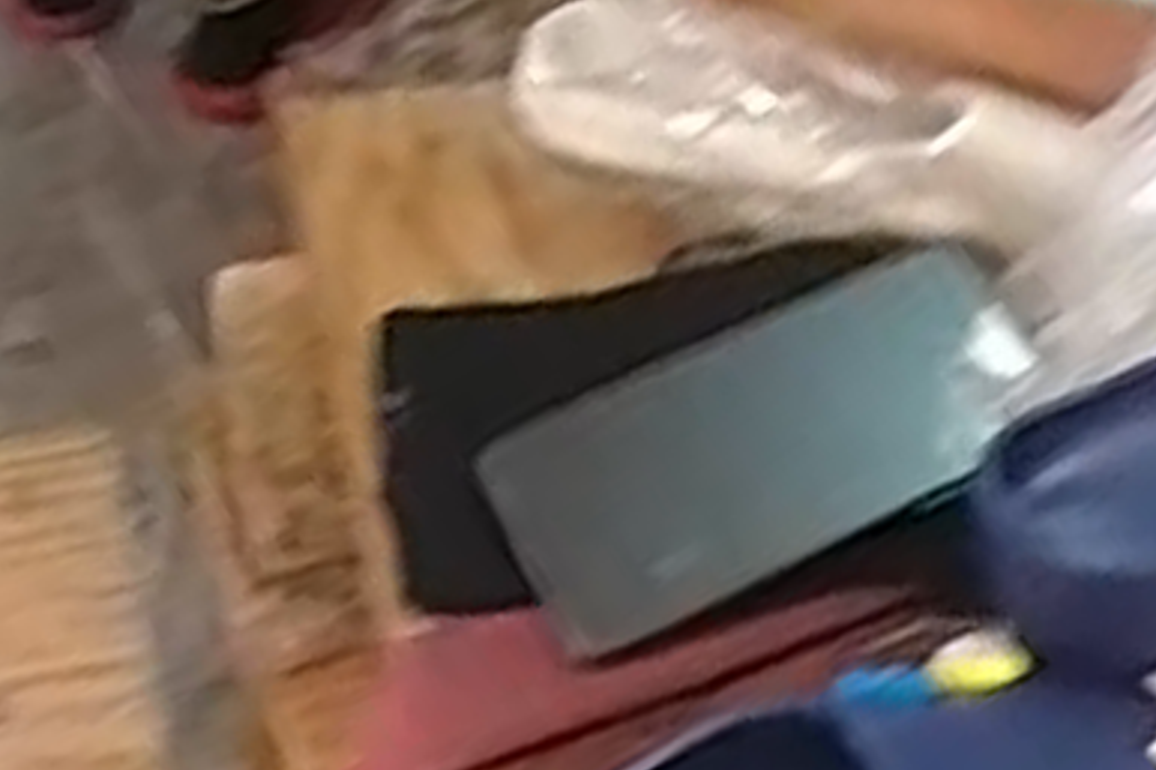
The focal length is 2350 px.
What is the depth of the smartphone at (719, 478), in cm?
70.2
